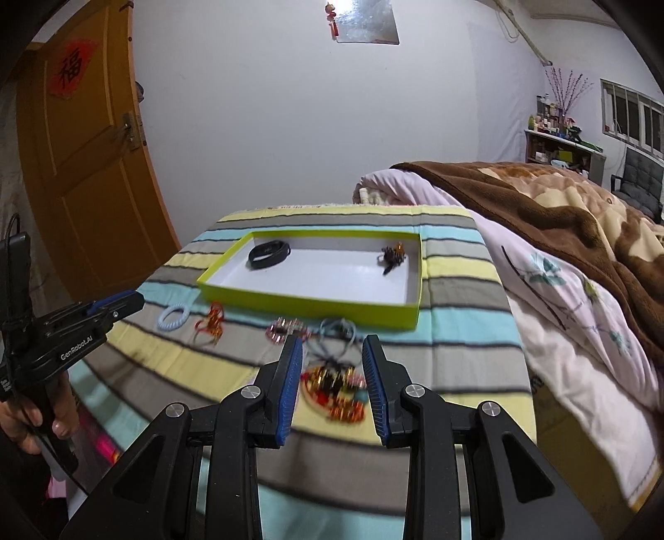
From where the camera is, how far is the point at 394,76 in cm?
112.2

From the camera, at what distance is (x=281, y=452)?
0.522ft

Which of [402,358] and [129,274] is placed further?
[129,274]

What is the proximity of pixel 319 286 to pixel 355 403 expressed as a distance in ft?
0.56

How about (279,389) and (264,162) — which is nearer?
(279,389)

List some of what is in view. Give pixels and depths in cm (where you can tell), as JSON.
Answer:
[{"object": "red-gold ornament", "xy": [336, 386], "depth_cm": 19.5}, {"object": "black band", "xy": [269, 253]}]

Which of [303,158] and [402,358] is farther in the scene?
[303,158]

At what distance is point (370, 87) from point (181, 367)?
1.55 m

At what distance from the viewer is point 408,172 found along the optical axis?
713mm

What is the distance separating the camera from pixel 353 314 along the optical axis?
0.25 meters

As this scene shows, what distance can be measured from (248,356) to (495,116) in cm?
221.0

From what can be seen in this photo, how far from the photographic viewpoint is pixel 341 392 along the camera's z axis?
195 mm

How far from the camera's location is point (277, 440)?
0.211 feet

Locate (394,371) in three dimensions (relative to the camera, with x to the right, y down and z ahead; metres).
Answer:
(0.024, 0.035, 0.090)

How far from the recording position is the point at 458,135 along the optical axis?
1.41m

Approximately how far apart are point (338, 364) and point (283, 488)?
0.12 m

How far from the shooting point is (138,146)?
73.7cm

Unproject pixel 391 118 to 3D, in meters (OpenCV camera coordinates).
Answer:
(0.368, -0.954, 1.274)
